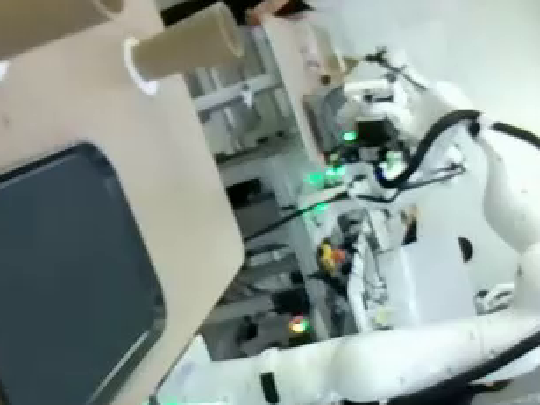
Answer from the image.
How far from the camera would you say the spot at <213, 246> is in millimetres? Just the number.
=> 1072
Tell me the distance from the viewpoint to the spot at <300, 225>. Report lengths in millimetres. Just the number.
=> 2440
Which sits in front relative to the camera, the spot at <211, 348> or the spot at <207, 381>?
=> spot at <207, 381>
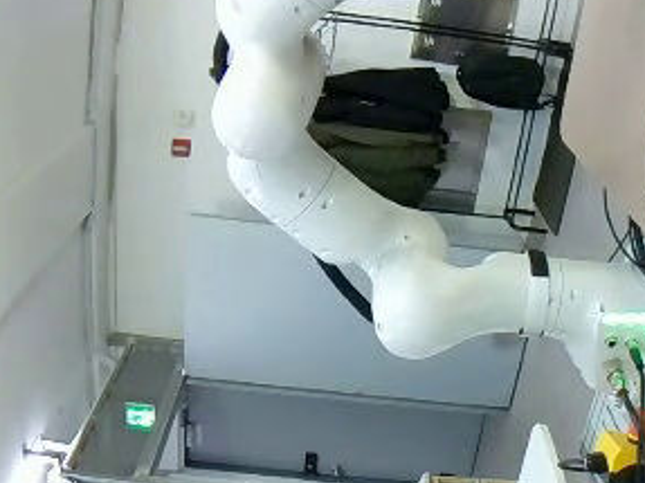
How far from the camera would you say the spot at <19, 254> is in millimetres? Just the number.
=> 3364
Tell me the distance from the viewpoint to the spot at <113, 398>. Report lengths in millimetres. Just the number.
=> 4764
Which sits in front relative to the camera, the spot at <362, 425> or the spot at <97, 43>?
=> spot at <97, 43>
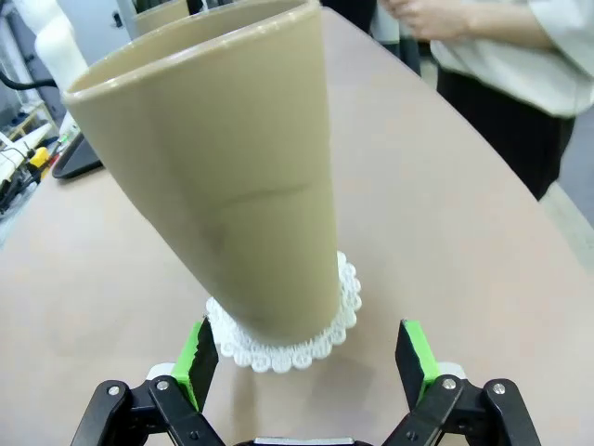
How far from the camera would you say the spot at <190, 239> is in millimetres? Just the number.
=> 102
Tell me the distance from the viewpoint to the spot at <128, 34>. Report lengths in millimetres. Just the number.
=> 3055
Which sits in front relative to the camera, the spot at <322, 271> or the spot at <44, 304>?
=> spot at <322, 271>
